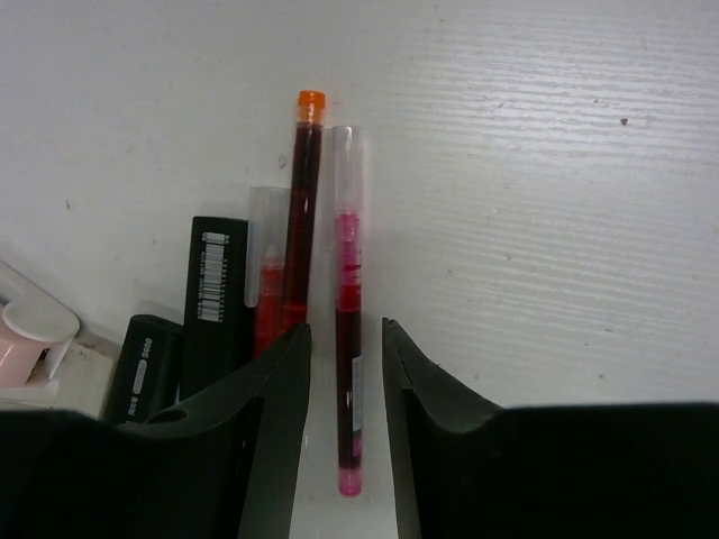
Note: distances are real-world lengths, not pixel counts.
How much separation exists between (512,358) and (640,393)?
4.8cm

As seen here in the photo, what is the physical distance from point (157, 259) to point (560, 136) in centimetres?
15.6

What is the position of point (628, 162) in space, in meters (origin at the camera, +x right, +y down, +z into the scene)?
(0.090, -0.037, 0.148)

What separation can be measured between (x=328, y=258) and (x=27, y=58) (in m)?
0.139

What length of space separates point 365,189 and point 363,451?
10.4 centimetres

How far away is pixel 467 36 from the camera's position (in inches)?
5.83

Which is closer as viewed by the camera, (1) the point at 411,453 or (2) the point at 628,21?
(1) the point at 411,453

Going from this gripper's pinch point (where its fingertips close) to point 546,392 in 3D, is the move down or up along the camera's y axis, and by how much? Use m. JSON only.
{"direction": "down", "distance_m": 0.025}

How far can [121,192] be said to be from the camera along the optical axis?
17.3 centimetres

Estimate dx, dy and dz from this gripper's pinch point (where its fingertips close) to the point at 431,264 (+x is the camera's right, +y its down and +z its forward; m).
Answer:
(0.031, -0.022, 0.013)

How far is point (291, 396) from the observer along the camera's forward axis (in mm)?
109

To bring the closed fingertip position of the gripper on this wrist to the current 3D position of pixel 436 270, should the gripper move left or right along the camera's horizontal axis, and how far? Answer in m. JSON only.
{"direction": "right", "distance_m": 0.032}

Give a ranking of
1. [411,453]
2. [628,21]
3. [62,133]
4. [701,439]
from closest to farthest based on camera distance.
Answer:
[701,439] → [411,453] → [628,21] → [62,133]

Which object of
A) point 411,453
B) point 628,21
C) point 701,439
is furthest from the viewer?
point 628,21

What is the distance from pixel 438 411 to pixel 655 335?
0.123m

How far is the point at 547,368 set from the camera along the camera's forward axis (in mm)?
163

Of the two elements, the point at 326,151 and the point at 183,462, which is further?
the point at 326,151

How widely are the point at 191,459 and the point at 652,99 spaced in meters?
0.168

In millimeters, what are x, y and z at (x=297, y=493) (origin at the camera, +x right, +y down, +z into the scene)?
(-27, 93, 185)

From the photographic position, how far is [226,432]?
62 mm

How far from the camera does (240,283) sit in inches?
6.38

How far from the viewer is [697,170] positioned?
0.146 m

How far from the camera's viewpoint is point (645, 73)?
0.143m

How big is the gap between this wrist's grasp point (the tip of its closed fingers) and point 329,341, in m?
0.025

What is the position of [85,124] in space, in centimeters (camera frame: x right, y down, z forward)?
(-10.7, -5.8, 17.0)

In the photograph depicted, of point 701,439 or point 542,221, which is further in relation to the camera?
point 542,221

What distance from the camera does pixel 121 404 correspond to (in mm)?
173
